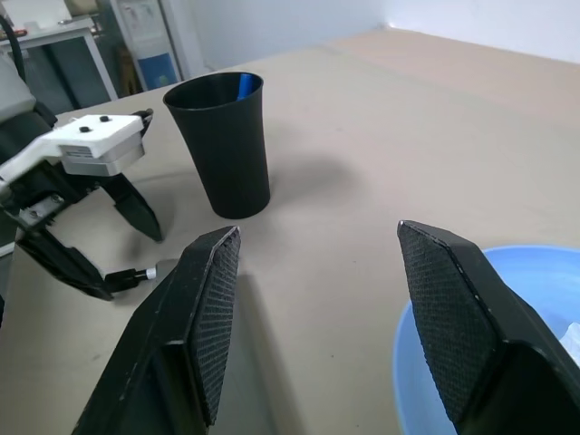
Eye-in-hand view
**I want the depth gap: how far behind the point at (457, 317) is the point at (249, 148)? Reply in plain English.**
Along the depth axis, the point at (249, 148) lies beyond the point at (457, 317) by 0.229 metres.

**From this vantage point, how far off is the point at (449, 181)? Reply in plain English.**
The point at (449, 181) appears at a camera distance of 0.331 metres.

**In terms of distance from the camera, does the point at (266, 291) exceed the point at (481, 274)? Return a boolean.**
True

